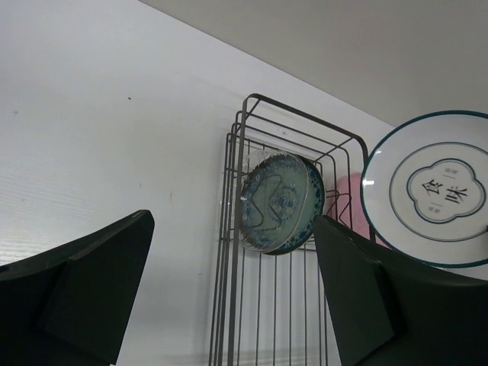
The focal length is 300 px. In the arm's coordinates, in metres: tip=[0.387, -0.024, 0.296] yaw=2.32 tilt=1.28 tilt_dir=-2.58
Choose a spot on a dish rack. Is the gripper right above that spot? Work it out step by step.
Dish rack: at (270, 313)
Spot straight below the gripper: (121, 262)
Gap right in the picture ≈ 0.229 m
Gap up in the picture ≈ -0.065 m
Picture right, in the arm's axes = (cos(yaw), sin(yaw)) = (cos(2.32), sin(2.32)) = (-0.681, 0.732)
Picture up, in the arm's axes = (-sin(yaw), cos(yaw)) = (-0.732, -0.681)
Move = gap right * picture right + gap up * picture up = 0.229 * (-0.681, 0.732) + (-0.065) * (-0.732, -0.681) = (-0.108, 0.212) m
Target = tip + move = (0.387, -0.024) + (-0.108, 0.212) = (0.279, 0.188) m
Length of the move = sqrt((-0.108)^2 + 0.212^2) = 0.238 m
Lined up (within 0.02 m)? 0.238 >= 0.02, so no
